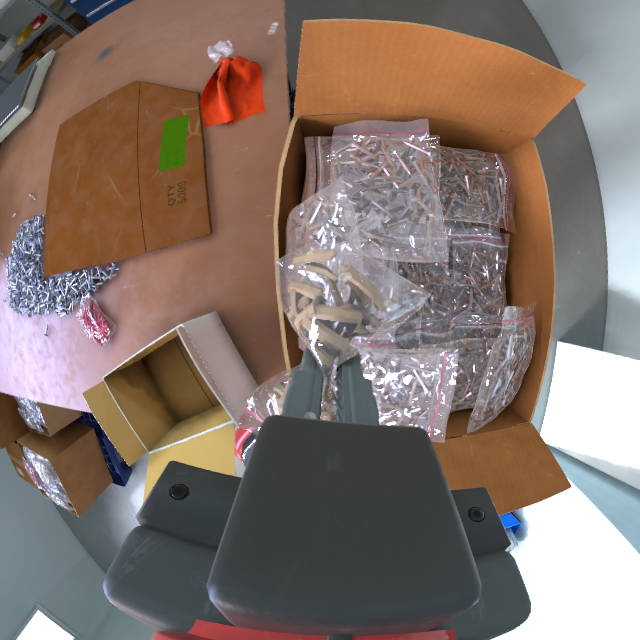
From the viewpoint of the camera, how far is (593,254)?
1078mm

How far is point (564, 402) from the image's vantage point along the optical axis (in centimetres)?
111.3

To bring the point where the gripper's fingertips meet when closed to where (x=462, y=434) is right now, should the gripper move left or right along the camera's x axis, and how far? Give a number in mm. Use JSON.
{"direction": "right", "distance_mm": 166}

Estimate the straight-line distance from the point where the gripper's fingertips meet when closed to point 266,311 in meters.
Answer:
0.29

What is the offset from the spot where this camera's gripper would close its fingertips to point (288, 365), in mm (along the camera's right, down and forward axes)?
(-39, 24, 115)

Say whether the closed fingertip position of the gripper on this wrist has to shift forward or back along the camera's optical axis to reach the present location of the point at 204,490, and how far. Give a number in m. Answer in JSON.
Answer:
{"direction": "back", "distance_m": 0.117}

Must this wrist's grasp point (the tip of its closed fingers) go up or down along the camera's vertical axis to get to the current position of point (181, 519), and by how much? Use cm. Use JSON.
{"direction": "down", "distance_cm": 1.8}

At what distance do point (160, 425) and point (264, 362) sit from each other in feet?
0.78

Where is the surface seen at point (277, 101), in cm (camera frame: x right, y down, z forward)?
(-7.4, -37.9, 38.3)

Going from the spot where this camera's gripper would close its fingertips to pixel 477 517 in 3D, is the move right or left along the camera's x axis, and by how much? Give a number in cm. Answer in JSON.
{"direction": "right", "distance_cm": 2.9}

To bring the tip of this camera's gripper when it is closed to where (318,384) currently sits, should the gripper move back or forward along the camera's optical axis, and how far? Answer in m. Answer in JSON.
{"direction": "back", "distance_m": 0.047}

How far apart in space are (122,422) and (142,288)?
241 mm

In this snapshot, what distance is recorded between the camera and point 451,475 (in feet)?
0.84

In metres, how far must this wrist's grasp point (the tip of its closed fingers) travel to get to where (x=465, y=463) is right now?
0.23

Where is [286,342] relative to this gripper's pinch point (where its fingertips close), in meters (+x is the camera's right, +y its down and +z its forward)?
(-0.040, 0.001, 0.112)

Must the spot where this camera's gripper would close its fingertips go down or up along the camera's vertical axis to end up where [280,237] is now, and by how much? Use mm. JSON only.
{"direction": "up", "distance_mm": 104}

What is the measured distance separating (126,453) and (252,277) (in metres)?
0.36

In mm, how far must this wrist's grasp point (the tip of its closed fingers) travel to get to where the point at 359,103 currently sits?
244

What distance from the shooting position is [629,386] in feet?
2.37

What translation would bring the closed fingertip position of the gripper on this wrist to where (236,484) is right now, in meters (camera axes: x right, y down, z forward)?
(-0.025, 0.015, -0.113)
